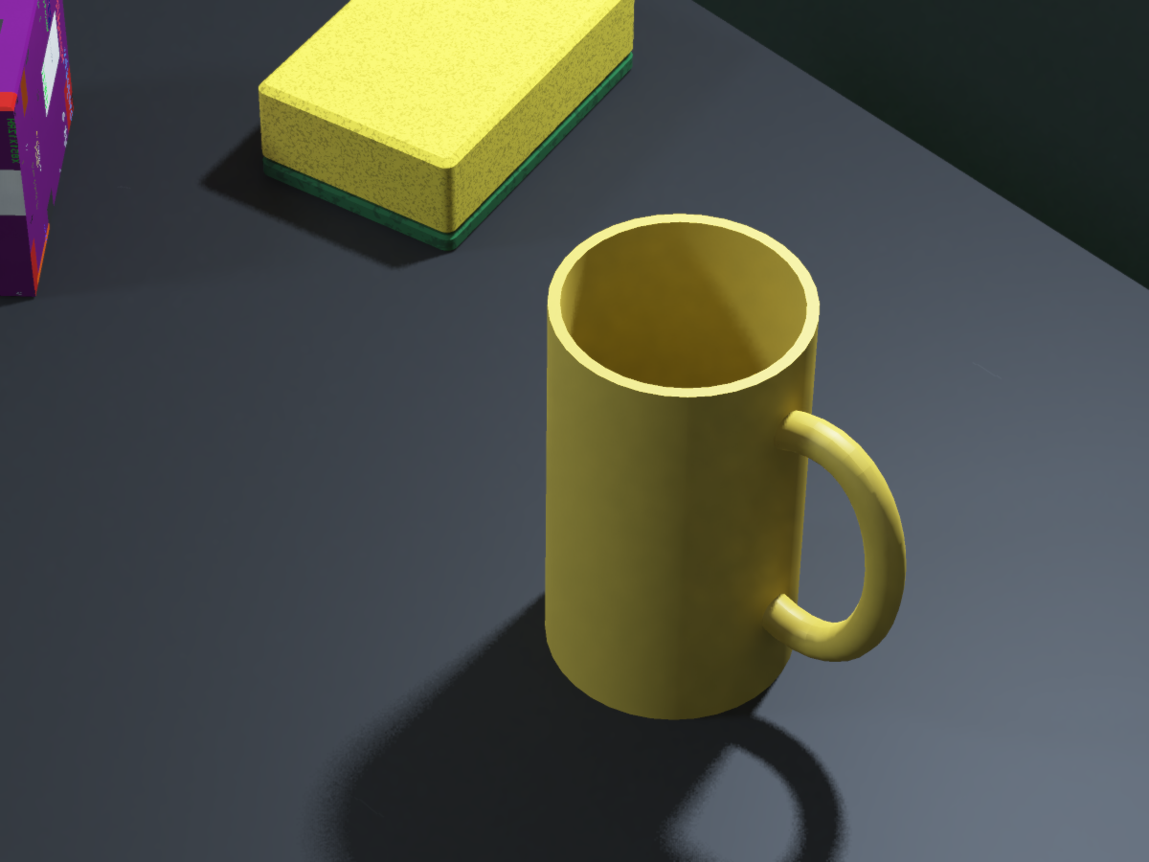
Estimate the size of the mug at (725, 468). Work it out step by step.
Physical size ≈ 12.9 cm
Endpoints: (724, 711), (728, 221)
Size in the image = √((728 - 724)² + (711 - 221)²) = 490 px
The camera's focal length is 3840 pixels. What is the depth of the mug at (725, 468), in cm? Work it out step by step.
Depth = focal length × physical size / size in the image = 3840 × 12.9 / 490 = 101.1 cm
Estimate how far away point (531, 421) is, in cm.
106.2
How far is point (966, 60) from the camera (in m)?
1.47
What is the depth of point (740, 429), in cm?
91.6
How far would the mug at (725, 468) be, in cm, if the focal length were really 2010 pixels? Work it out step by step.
Depth = focal length × physical size / size in the image = 2010 × 12.9 / 490 = 52.9 cm
